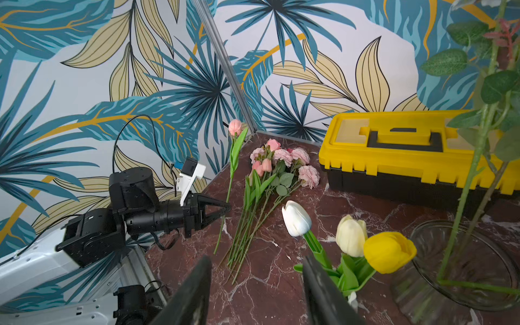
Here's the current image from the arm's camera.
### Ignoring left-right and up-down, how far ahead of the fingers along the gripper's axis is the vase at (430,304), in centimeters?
About 10 cm, forward only.

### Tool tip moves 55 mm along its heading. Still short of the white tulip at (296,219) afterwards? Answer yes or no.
yes

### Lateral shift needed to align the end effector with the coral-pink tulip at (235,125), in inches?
Around 2 in to the left.

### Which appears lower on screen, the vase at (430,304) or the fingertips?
The vase at (430,304) is lower in the shot.

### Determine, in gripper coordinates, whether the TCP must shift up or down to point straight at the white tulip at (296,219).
For pointing at the white tulip at (296,219), the required vertical shift in the gripper frame is down.

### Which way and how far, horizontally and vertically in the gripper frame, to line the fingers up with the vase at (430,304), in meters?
To center the vase at (430,304) on the tool axis, the gripper moves 0.27 m to the right and 0.23 m down.

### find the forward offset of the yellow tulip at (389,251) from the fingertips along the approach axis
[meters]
0.06 m ahead.

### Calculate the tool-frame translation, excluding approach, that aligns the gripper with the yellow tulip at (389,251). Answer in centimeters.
Go 13 cm to the right and 6 cm down.

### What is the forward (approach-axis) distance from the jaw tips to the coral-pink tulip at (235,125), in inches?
Estimated 15 in.

